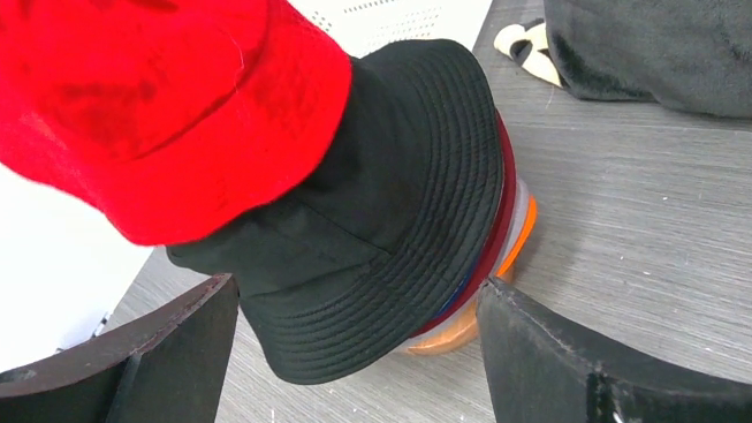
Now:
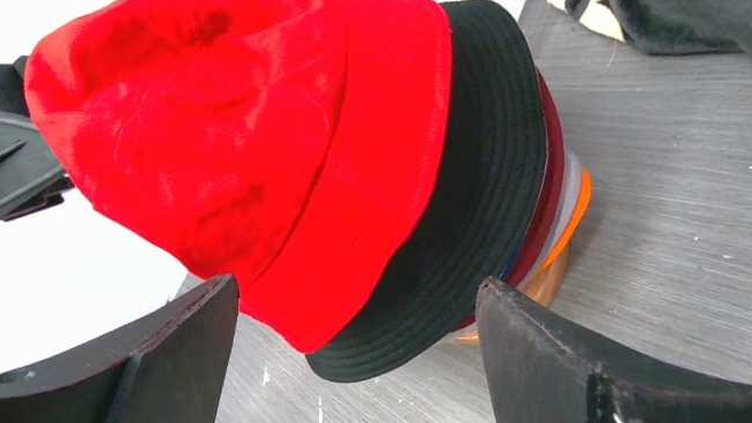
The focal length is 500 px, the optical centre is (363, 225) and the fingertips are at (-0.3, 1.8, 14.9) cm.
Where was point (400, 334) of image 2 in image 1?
[366, 337]
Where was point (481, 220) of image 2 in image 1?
[447, 232]
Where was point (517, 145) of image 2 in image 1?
[479, 168]
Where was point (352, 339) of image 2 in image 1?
[319, 341]
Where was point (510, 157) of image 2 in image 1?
[473, 178]
